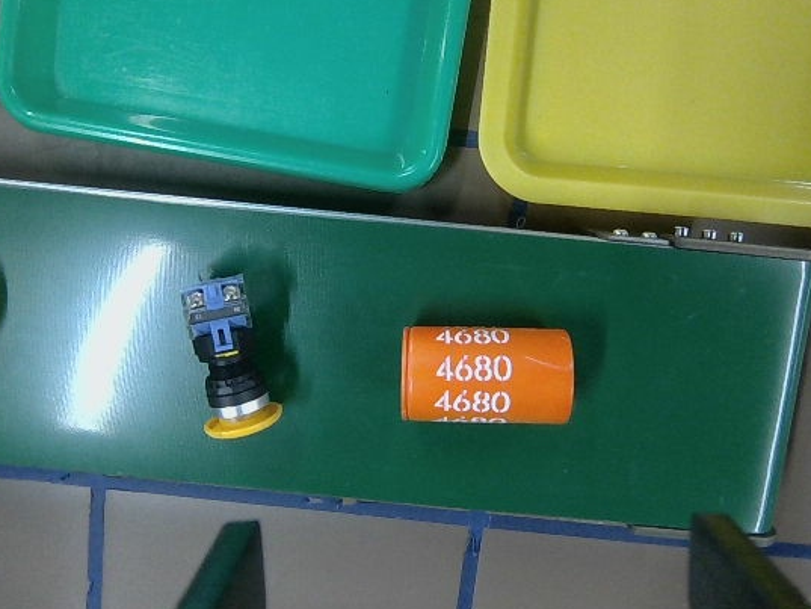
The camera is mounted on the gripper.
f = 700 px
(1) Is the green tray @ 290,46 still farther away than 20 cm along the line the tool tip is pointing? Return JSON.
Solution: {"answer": true}
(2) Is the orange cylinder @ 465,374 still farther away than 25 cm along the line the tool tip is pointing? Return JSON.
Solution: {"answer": false}
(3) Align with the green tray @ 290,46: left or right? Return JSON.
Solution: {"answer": "left"}
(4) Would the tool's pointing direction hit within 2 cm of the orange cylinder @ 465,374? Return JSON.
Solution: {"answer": true}
